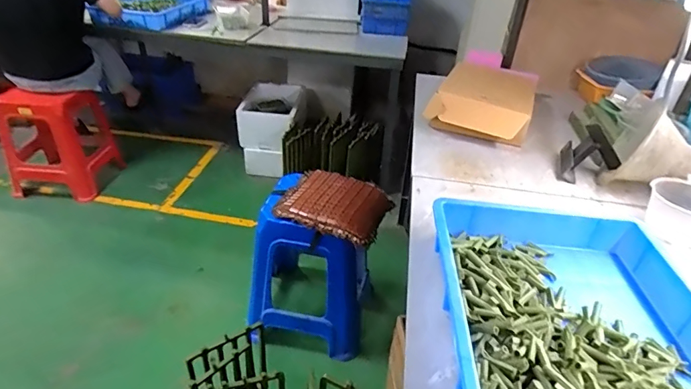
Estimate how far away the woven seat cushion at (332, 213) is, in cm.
135.0
